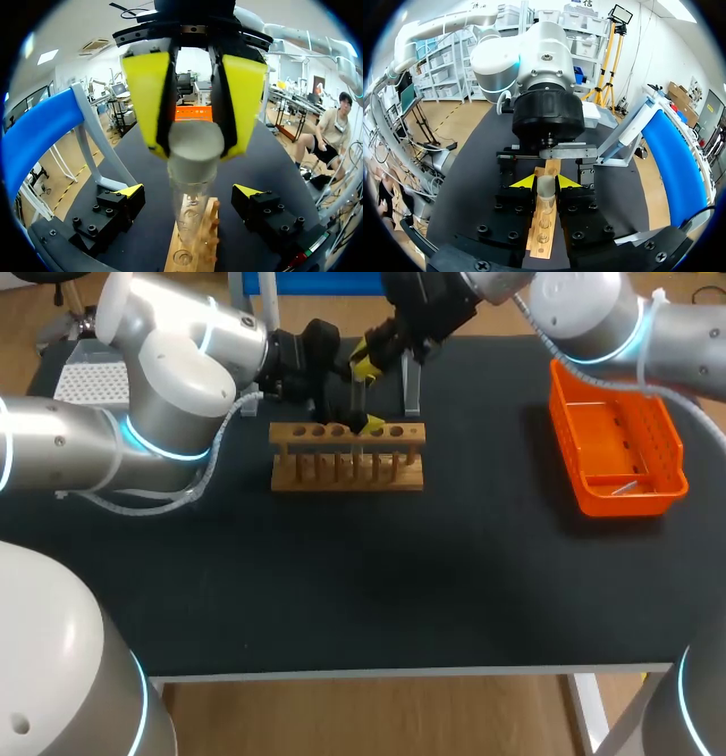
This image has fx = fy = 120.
From the look of it, the spot at x=480, y=208 is 0.24 meters from the camera.
The spot at x=645, y=155 and the wooden rack at x=543, y=227 sit about 1.92 meters from each other.
The spot at x=509, y=141 is at a depth of 0.43 meters.
Looking through the camera, the wooden rack at x=543, y=227 is about 0.17 meters away.
The camera depth at the spot at x=618, y=223 is 0.22 meters.
The spot at x=565, y=101 sits 0.09 meters from the camera.
The spot at x=481, y=206 appears at a camera distance of 0.25 meters.
